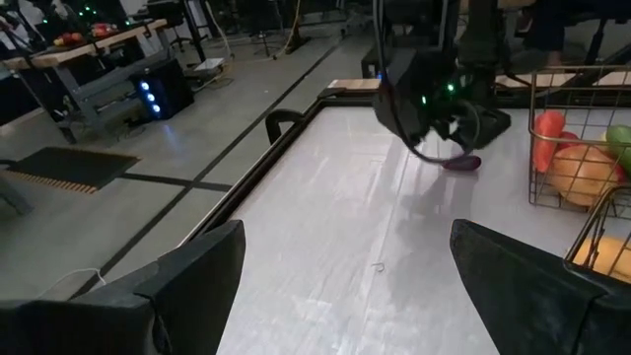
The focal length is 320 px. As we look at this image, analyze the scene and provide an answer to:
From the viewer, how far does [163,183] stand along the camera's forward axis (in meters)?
2.154

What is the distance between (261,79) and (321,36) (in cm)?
154.4

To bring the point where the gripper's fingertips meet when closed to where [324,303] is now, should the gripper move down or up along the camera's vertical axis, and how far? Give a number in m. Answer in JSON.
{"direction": "down", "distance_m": 0.122}

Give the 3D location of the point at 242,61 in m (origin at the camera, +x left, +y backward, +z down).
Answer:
(1.019, -4.235, -1.580)

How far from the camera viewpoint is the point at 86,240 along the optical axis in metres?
1.817

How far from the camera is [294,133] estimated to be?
27.39 inches

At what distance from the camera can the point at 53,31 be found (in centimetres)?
264.7

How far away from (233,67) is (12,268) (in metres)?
3.097

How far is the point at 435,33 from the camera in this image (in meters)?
0.337

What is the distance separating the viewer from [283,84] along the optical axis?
3277mm

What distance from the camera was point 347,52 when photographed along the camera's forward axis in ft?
12.287

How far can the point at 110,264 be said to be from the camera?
1.612m

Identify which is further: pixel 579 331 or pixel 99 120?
pixel 99 120

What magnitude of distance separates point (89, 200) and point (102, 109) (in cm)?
112.4

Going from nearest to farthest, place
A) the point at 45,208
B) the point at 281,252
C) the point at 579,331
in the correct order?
the point at 579,331
the point at 281,252
the point at 45,208

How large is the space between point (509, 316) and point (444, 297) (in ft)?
0.964

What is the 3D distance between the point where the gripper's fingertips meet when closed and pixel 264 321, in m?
0.299

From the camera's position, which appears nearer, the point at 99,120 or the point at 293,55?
the point at 99,120

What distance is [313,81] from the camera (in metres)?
3.203

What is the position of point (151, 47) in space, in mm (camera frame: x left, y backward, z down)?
(1758, -3325, -1393)

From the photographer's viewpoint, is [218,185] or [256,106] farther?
[256,106]

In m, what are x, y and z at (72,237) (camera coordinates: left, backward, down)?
(1.451, -1.861, 0.334)

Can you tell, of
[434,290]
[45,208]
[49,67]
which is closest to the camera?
[434,290]

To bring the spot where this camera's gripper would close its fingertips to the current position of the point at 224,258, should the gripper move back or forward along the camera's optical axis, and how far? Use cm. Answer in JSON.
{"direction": "back", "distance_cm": 2.1}

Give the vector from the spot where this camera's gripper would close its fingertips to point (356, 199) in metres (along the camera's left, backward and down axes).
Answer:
(-0.049, -0.391, 0.011)

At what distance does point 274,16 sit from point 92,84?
8.352 ft

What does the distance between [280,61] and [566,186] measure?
3909mm
